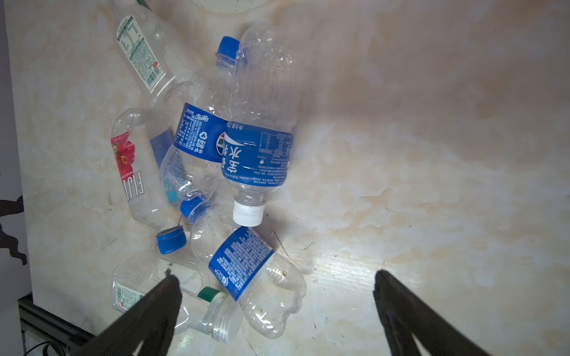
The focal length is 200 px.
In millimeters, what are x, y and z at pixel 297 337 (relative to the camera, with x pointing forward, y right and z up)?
(230, 24, -182)

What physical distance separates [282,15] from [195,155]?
0.533ft

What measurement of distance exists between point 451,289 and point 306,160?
16.7cm

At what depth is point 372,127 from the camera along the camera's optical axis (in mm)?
187

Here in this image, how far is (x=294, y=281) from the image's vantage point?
0.618 feet

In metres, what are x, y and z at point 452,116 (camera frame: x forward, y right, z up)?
(0.166, 0.147, 0.041)

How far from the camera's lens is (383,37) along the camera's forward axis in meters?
0.179

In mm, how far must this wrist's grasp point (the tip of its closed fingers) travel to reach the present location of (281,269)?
103

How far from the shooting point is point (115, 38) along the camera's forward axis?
215mm

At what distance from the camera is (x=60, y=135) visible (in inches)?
14.29

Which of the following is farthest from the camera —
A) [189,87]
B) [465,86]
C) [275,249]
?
[275,249]

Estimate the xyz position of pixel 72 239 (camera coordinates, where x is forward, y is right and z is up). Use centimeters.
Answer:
(37.4, -38.1, -12.4)

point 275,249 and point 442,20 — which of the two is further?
point 275,249

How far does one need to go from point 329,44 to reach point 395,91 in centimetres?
7.5

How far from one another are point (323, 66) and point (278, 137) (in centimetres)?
8.9

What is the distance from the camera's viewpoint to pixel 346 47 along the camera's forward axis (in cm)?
19.0

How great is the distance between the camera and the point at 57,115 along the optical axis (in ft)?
1.187

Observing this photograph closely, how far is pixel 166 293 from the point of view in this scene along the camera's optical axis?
85 millimetres

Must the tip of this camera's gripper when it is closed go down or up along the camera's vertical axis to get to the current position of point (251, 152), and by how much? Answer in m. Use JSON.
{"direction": "up", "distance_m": 0.063}

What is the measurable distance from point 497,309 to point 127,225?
0.448 meters

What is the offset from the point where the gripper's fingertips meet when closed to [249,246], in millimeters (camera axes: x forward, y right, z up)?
(101, -25, -20)

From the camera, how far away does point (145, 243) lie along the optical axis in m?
0.307

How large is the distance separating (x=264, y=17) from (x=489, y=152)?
0.238 meters

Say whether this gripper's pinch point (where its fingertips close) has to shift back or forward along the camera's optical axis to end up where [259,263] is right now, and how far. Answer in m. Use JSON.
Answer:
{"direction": "forward", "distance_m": 0.092}

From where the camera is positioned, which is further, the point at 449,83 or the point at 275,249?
the point at 275,249

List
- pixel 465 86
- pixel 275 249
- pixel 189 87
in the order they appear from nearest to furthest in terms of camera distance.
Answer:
pixel 465 86 < pixel 189 87 < pixel 275 249
